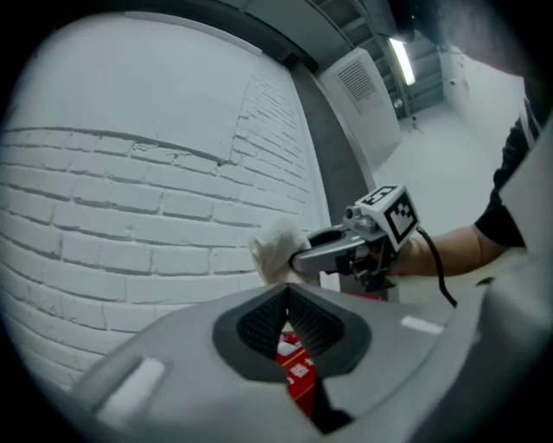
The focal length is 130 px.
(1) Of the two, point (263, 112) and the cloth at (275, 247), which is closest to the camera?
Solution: cloth at (275, 247)
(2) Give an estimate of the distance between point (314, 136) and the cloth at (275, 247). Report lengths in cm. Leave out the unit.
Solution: 80.9
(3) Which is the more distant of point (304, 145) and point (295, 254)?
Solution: point (304, 145)
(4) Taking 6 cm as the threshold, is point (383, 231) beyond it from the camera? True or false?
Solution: True.
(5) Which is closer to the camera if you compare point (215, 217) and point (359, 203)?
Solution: point (359, 203)
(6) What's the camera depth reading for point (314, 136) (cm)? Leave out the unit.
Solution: 70.9
